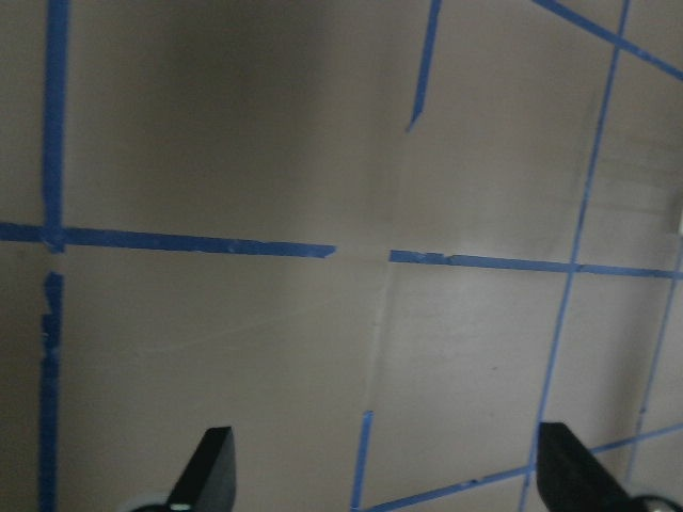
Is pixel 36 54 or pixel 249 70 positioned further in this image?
pixel 249 70

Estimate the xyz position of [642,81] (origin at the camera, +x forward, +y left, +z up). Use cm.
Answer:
(53.9, -32.6, 19.3)

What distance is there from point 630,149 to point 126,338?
54.4 cm

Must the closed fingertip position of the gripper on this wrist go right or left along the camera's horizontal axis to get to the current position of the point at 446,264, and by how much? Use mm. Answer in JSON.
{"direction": "right", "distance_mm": 79}

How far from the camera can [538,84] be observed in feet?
1.488

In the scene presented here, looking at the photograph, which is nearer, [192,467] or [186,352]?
[192,467]

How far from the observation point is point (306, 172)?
0.351 metres

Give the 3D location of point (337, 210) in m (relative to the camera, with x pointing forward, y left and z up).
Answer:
(0.371, 0.005, 0.036)

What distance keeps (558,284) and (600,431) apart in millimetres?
256

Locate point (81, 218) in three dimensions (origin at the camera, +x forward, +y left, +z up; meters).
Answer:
(0.283, 0.151, 0.023)

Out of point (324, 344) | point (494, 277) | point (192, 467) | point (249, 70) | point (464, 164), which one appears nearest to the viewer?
point (192, 467)

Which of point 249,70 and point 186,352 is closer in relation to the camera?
point 249,70

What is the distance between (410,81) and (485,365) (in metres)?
0.287

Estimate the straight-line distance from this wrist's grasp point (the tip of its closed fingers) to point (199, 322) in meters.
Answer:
0.206

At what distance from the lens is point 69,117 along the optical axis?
26.9cm

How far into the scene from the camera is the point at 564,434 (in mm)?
134

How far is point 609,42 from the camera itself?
49.4cm

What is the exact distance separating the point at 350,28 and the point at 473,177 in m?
0.168

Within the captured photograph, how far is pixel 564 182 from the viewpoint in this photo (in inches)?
19.82

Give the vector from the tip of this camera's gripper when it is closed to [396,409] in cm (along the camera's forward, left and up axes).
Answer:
(28.8, -3.5, -8.0)

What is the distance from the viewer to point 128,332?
31.1cm

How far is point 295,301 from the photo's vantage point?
36.9 cm

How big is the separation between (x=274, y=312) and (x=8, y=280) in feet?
0.539

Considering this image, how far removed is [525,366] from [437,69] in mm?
327

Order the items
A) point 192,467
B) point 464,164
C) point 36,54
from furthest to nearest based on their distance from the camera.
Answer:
point 464,164, point 36,54, point 192,467

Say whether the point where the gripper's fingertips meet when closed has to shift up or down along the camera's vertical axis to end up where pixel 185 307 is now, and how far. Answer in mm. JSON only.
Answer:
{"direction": "up", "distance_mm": 25}

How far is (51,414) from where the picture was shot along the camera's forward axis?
299 millimetres
